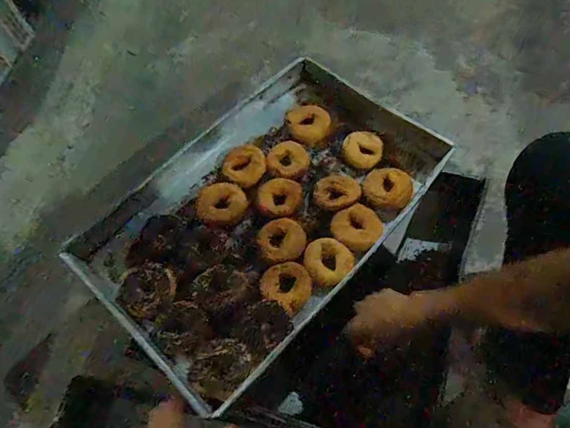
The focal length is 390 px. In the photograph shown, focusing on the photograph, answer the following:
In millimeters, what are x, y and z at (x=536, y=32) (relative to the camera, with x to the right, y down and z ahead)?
(536, -388, 795)

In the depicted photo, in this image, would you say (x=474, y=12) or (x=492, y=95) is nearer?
(x=474, y=12)

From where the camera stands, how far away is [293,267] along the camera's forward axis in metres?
0.689

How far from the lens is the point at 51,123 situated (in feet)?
3.248

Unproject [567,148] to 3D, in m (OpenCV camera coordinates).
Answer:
(0.320, -0.075, 0.417)

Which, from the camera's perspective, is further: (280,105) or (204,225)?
(280,105)

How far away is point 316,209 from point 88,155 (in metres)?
0.624

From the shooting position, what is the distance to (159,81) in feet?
3.602

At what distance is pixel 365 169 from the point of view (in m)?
0.776

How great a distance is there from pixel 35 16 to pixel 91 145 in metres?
0.297

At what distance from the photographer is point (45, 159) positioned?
96.1cm

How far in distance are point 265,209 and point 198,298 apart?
0.197 metres

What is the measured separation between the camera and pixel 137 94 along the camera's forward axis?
1.092m

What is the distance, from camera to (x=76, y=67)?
1.022 meters

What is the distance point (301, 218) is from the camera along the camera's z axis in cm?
72.3

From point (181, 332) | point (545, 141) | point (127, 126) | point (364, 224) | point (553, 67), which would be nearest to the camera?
point (545, 141)

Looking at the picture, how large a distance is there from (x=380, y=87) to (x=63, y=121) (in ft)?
2.575

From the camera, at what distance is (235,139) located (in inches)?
33.91

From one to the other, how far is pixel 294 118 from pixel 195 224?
0.301 metres

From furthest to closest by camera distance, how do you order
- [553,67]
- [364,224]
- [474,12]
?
[553,67]
[474,12]
[364,224]

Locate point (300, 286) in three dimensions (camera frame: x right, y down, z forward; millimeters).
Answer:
(27, 124, 671)

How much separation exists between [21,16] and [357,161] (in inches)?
31.96
